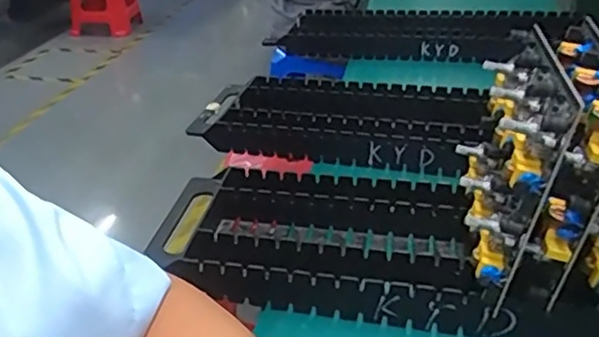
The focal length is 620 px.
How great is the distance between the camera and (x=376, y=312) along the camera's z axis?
16.38 inches

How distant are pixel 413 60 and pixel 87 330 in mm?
659

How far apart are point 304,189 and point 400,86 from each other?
0.783 feet

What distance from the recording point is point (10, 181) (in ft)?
0.956

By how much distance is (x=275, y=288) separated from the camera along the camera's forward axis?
16.74 inches

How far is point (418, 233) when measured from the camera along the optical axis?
1.624 ft

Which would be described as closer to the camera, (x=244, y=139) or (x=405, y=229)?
(x=405, y=229)

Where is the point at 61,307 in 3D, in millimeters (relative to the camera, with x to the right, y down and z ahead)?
(-111, 65, 280)

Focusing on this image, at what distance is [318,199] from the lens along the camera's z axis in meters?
0.500

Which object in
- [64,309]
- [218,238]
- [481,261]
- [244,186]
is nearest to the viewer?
[64,309]

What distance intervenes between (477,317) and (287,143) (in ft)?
0.873

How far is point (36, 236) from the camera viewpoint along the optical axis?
11.27 inches

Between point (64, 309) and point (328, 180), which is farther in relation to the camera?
point (328, 180)

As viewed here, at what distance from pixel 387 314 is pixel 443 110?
0.288 meters

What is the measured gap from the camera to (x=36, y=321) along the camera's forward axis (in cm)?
27.2

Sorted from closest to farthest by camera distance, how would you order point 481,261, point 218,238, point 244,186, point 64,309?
point 64,309 → point 481,261 → point 218,238 → point 244,186

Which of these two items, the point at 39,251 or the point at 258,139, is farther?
the point at 258,139

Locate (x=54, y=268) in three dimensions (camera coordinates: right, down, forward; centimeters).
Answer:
(-11.6, 4.8, 28.4)

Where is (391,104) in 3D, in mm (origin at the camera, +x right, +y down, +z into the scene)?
(93, -67, 666)

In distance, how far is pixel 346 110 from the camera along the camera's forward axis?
25.28 inches

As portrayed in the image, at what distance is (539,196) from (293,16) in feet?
4.854

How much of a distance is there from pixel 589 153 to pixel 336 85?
379mm

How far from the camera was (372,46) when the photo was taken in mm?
868
